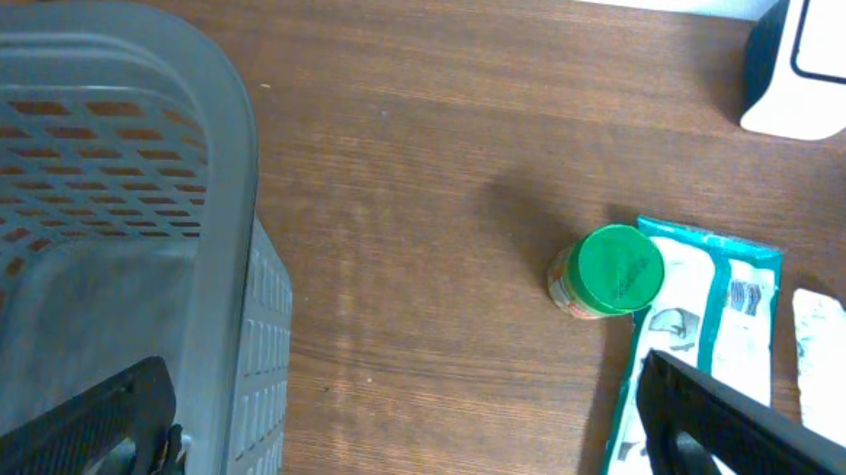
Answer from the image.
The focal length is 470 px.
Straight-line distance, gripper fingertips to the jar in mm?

300

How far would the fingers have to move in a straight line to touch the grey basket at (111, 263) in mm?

413

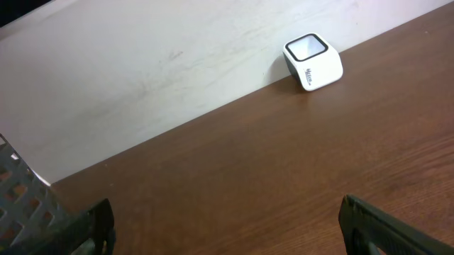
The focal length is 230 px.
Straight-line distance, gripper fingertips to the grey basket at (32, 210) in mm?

255

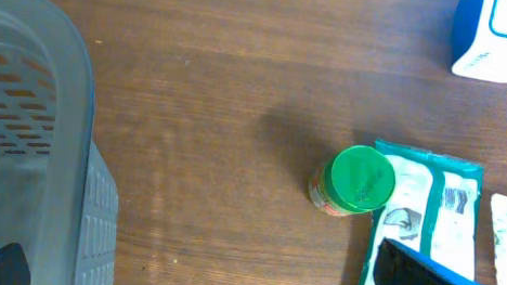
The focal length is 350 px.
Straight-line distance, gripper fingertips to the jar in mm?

300

